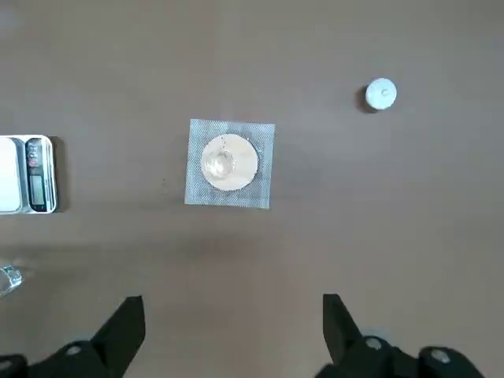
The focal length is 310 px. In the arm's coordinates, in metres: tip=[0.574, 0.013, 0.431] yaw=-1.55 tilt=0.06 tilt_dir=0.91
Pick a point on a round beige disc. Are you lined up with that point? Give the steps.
Round beige disc: pixel (230, 157)
Spot straight below the gripper: (259, 201)
Offset right in the image ~ -0.038 m
Offset up in the image ~ 0.080 m
Image right, in the arm's axes = (cos(yaw), sin(yaw)) = (cos(-1.55), sin(-1.55)) = (0.021, -1.000)
Image up, in the arm's axes = (-sin(yaw), cos(yaw)) = (1.000, 0.021)
Move = offset right * image right + offset up * image up = -0.038 * (0.021, -1.000) + 0.080 * (1.000, 0.021) = (0.079, 0.040) m
Goal = tip + move = (0.574, 0.013) + (0.079, 0.040) = (0.653, 0.053) m
Distance to move = sqrt(0.079**2 + 0.040**2) = 0.089 m
Lined up (within 0.02 m)? 0.089 >= 0.02, so no
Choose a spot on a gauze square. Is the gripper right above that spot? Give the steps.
Gauze square: pixel (200, 193)
Spot straight below the gripper: (259, 201)
Offset right in the image ~ -0.084 m
Offset up in the image ~ 0.027 m
Image right, in the arm's axes = (cos(yaw), sin(yaw)) = (cos(-1.55), sin(-1.55)) = (0.021, -1.000)
Image up, in the arm's axes = (-sin(yaw), cos(yaw)) = (1.000, 0.021)
Move = offset right * image right + offset up * image up = -0.084 * (0.021, -1.000) + 0.027 * (1.000, 0.021) = (0.025, 0.085) m
Goal = tip + move = (0.574, 0.013) + (0.025, 0.085) = (0.599, 0.098) m
Distance to move = sqrt(0.025**2 + 0.085**2) = 0.089 m
Lined up (within 0.02 m)? 0.089 >= 0.02, so no
